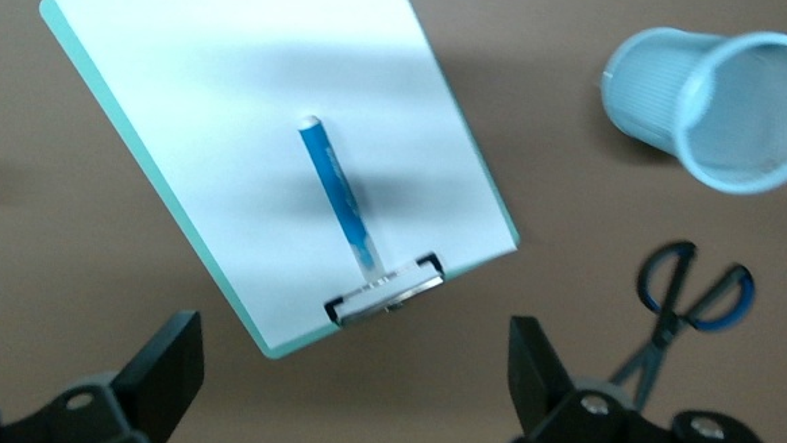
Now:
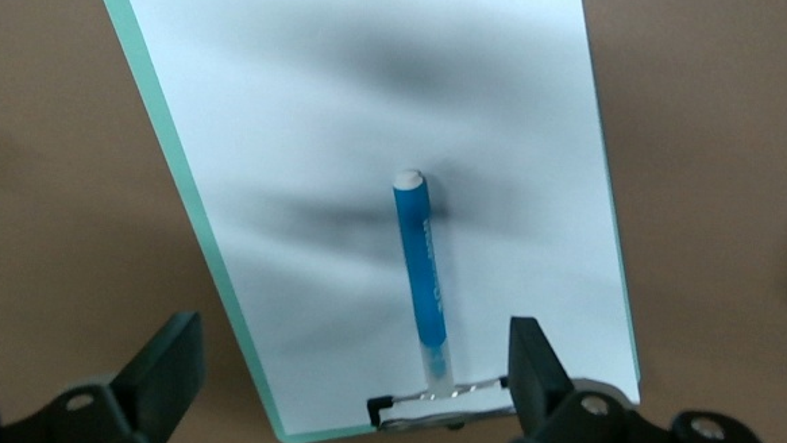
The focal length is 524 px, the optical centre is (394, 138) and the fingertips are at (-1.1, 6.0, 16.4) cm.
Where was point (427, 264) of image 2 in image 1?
[336, 180]
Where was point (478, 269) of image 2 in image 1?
[376, 178]
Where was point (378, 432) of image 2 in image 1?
[340, 329]
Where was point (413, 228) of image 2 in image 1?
[319, 156]
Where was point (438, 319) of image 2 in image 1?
[355, 220]
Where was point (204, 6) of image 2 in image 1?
[135, 34]
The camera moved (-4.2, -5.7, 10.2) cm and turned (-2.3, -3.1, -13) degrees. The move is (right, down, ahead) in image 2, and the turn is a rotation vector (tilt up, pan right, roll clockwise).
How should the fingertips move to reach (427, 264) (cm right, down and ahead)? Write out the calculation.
In image 1: (336, 180)
Lens distortion: small
Without the rotation = (336, 180) rotated by (2.3, 3.1, 13) degrees = (359, 148)
Shift in y = 148 - 264 = -116 px
Pixels from centre = 148 - 138 = 10 px
Depth = (focal length * move down - pixels from centre * move ahead) / shift = (524 * (-5.7) - 10 * 10.2) / (-116) = (-2986.8 - 102) / (-116) = -3088.8 / (-116) = 26.6 cm
Right of the camera = (x - centre x) * depth / focal length = (427 - 394) * 26.6 / 524 = 1.7 cm
Down from the camera = (y - centre y) * depth / focal length = (264 - 138) * 26.6 / 524 = 6.4 cm
From the fingertips = (right, down, depth) - fingertips = (1.7, 6.4, 26.6) - (-1.1, 6.0, 16.4) = (2.8, 0.4, 10.2) cm
Between the fingers? no
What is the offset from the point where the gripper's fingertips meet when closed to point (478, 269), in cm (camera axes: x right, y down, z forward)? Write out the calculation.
In image 1: (376, 178)
Lens distortion: small
Without the rotation = (376, 178) rotated by (2.3, 3.1, 13) degrees = (398, 155)
Shift in y = 155 - 269 = -114 px
Pixels from centre = 155 - 138 = 17 px
Depth = (focal length * move down - pixels from centre * move ahead) / shift = (524 * (-5.7) - 17 * 10.2) / (-114) = (-2986.8 - 173.4) / (-114) = -3160.2 / (-114) = 27.7 cm
Right of the camera = (x - centre x) * depth / focal length = (478 - 394) * 27.7 / 524 = 4.4 cm
Down from the camera = (y - centre y) * depth / focal length = (269 - 138) * 27.7 / 524 = 6.9 cm
From the fingertips = (right, down, depth) - fingertips = (4.4, 6.9, 27.7) - (-1.1, 6.0, 16.4) = (5.5, 0.9, 11.3) cm
Between the fingers? no
